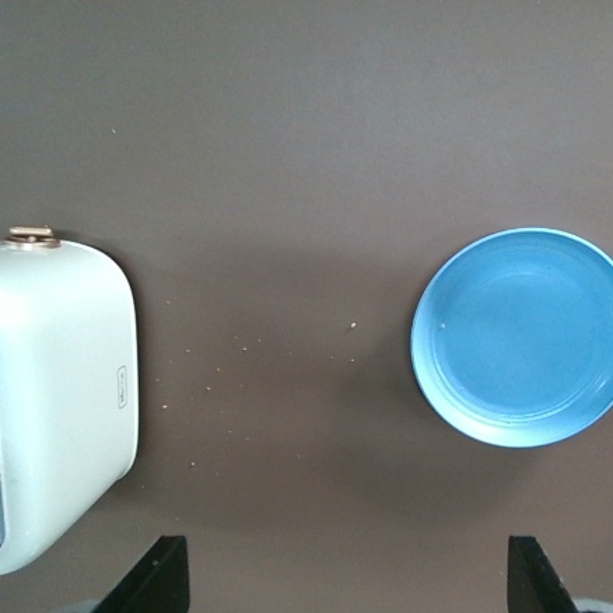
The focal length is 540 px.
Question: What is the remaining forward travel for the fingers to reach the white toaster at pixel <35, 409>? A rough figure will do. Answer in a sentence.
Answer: The white toaster at pixel <35, 409> lies ahead of the gripper tips, along the gripper axis, by 19 cm.

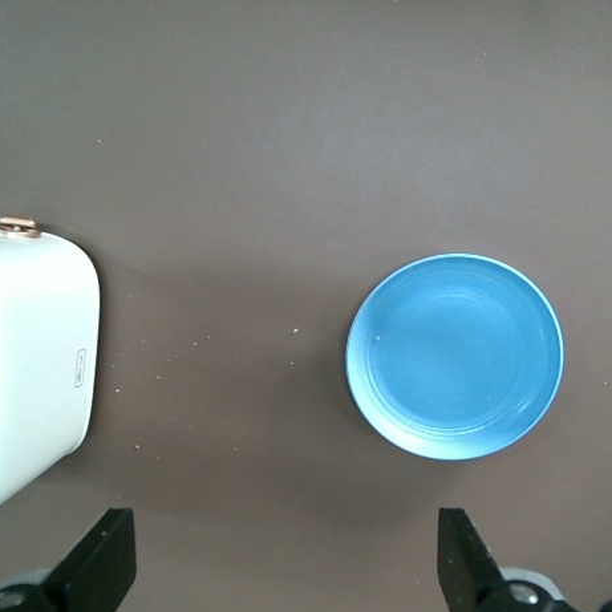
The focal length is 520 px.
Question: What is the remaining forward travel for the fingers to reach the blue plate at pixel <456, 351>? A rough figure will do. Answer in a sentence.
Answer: The blue plate at pixel <456, 351> lies ahead of the gripper tips, along the gripper axis, by 33 cm.

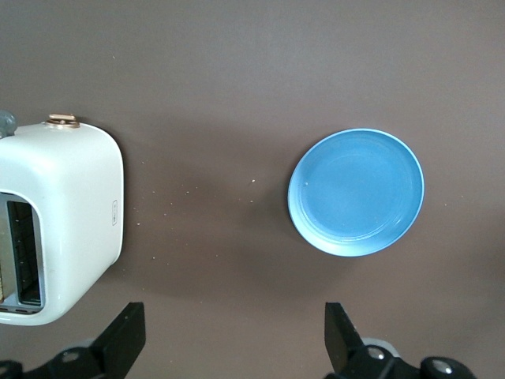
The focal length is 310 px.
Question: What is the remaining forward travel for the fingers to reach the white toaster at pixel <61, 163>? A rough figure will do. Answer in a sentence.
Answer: The white toaster at pixel <61, 163> lies ahead of the gripper tips, along the gripper axis, by 16 cm.

